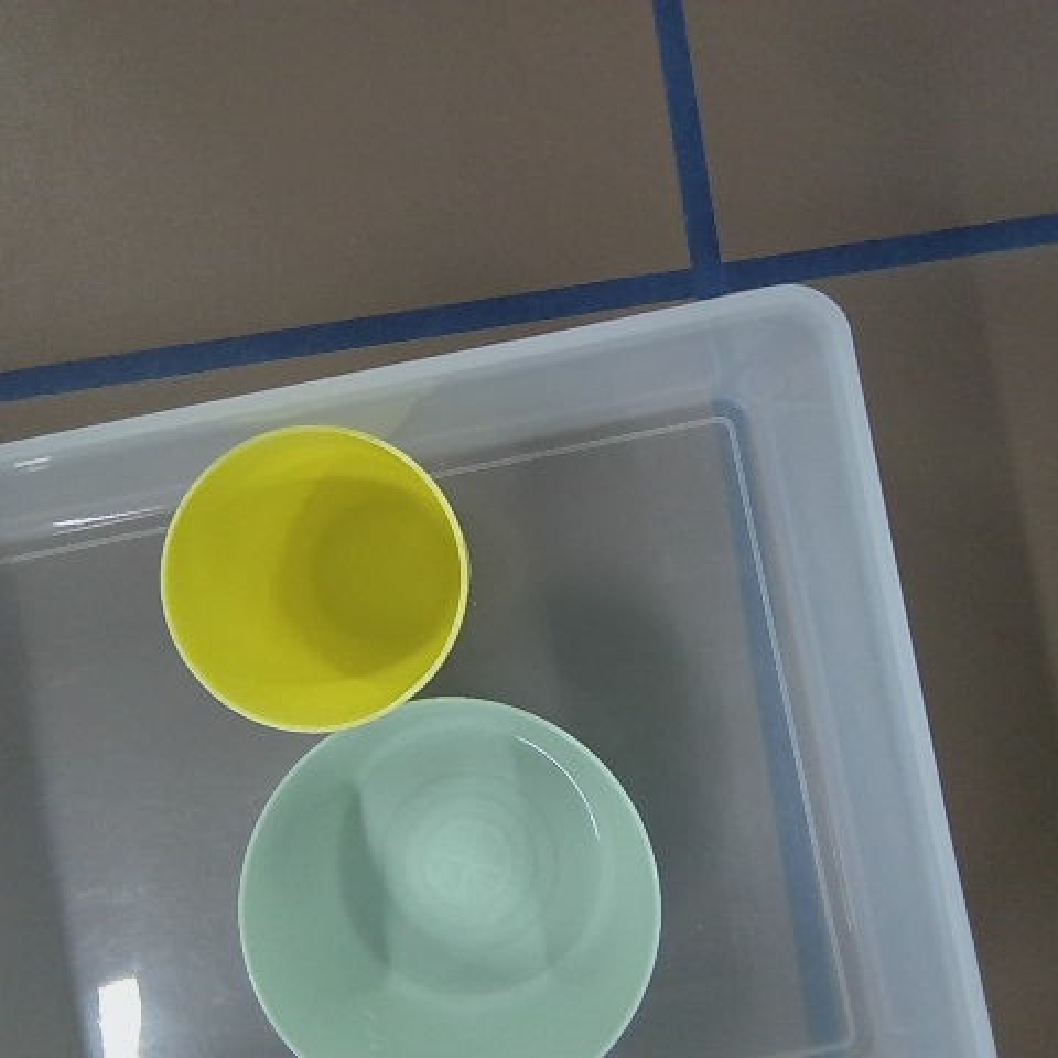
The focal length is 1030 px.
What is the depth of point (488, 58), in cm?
34.5
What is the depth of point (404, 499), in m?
0.321
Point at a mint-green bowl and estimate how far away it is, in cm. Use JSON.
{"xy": [448, 882], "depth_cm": 32.7}
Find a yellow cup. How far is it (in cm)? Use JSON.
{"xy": [311, 576], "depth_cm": 32.4}
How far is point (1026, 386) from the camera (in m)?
0.339
